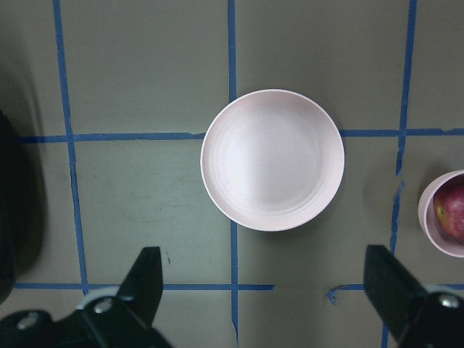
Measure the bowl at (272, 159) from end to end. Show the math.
True size ~ 19.7 cm
Edges: (221, 210), (322, 109)
Size in the image = sqrt((322 - 221)**2 + (210 - 109)**2) = 143 px
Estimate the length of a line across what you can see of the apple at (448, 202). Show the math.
True size ~ 7.1 cm
Edges: (448, 183), (448, 235)
Size in the image = 235 - 183 = 52 px
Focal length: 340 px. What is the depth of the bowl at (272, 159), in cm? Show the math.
Depth = focal length * true size / size in the image = 340 * 19.7 / 143 = 46.8 cm
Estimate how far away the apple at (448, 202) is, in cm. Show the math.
Depth = focal length * true size / size in the image = 340 * 7.1 / 52 = 46.4 cm
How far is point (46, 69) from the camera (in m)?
0.477
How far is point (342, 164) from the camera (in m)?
0.460
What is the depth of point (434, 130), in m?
0.476
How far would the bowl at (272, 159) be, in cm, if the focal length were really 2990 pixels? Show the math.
Depth = focal length * true size / size in the image = 2990 * 19.7 / 143 = 411.9 cm
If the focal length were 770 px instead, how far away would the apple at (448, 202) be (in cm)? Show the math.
Depth = focal length * true size / size in the image = 770 * 7.1 / 52 = 105.1 cm
